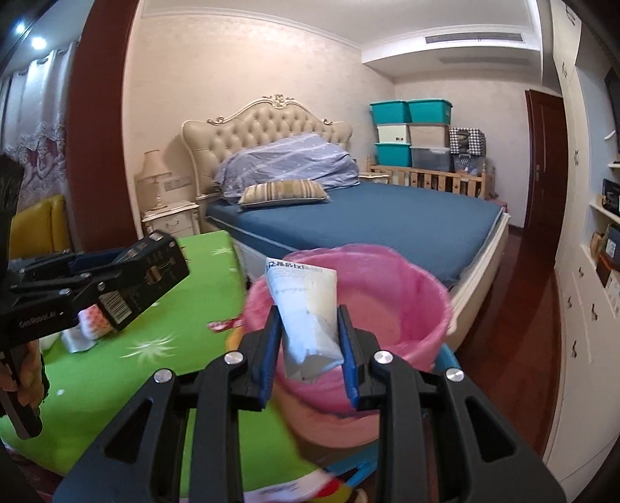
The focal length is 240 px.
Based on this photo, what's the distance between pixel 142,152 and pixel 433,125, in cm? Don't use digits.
three hundred twenty-three centimetres
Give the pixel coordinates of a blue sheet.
380,220
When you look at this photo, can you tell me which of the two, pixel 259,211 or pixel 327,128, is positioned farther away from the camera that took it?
pixel 327,128
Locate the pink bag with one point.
388,310
